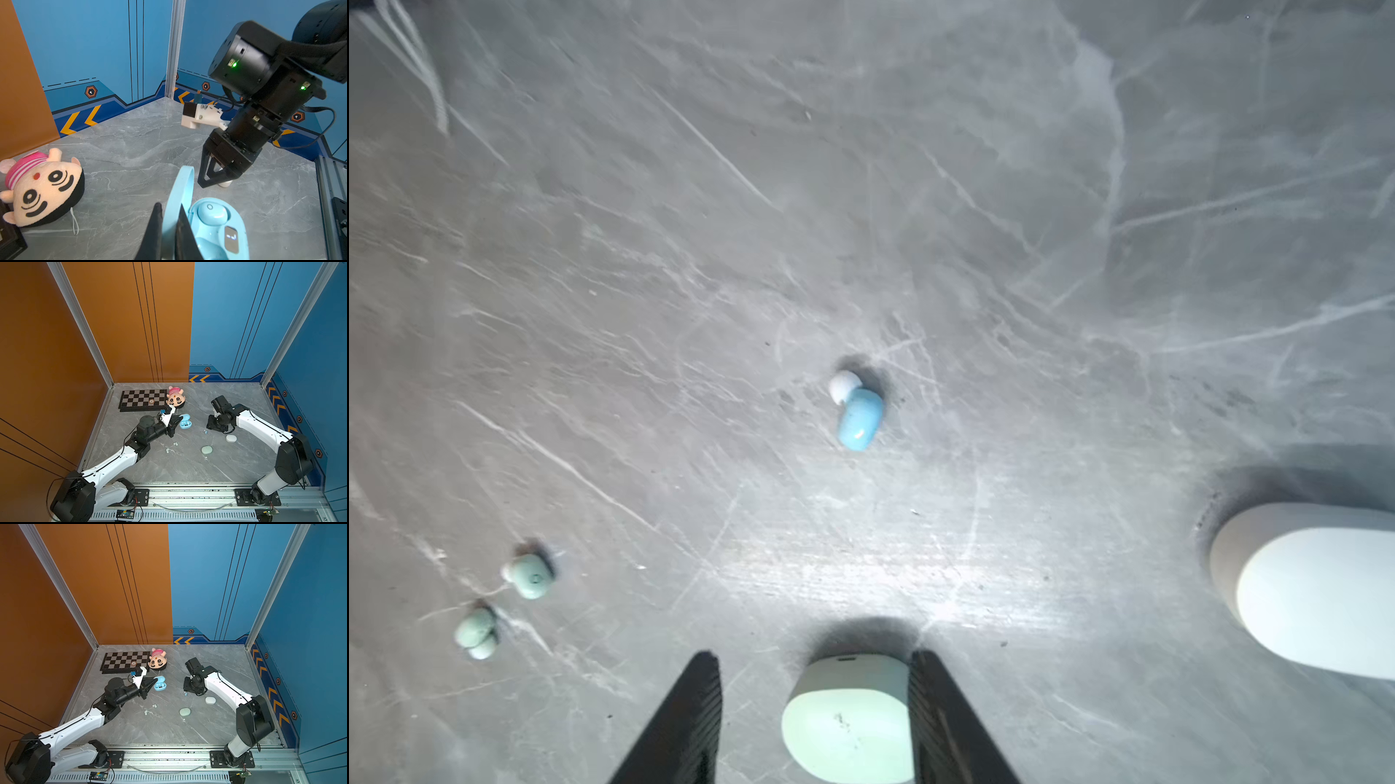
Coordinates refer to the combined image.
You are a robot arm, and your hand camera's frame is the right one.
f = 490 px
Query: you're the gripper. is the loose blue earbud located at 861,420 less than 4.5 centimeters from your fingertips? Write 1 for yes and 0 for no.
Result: 0
